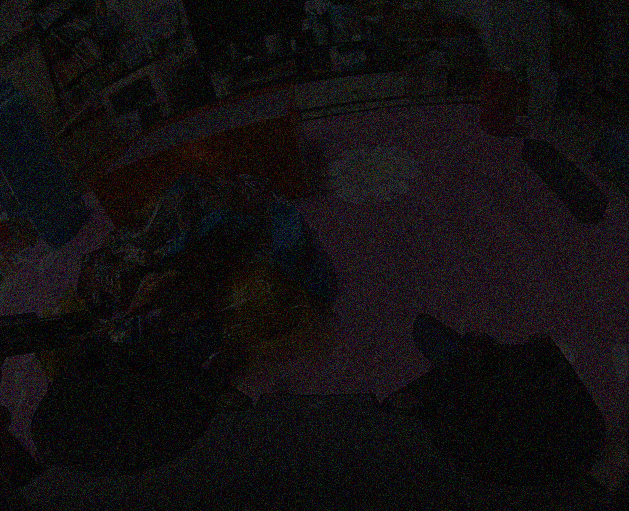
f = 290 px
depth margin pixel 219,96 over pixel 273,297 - 126cm
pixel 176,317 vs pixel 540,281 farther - Pixel 176,317
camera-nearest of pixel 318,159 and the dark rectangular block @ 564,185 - The dark rectangular block @ 564,185
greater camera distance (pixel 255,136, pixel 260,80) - Pixel 260,80
